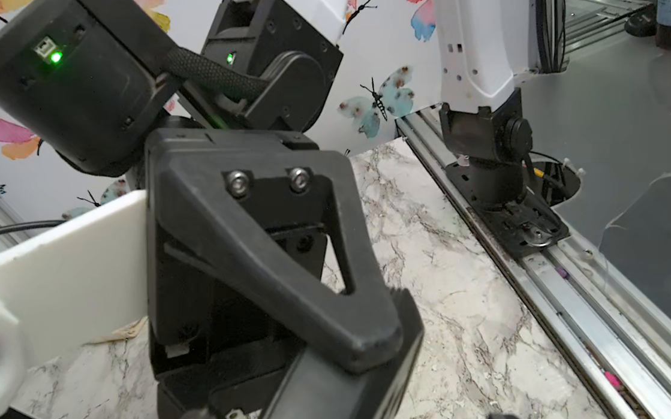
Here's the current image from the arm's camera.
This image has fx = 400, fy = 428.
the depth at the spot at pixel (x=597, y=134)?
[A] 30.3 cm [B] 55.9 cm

[B]

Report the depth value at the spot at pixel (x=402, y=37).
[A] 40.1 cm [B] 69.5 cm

[B]

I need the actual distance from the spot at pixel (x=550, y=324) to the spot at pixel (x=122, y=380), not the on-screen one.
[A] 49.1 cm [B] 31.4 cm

[A]

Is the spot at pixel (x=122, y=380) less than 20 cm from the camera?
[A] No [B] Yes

[A]

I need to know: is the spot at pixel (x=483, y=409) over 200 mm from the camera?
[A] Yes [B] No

[A]

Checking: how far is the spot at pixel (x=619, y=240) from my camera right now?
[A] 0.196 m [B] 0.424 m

[B]

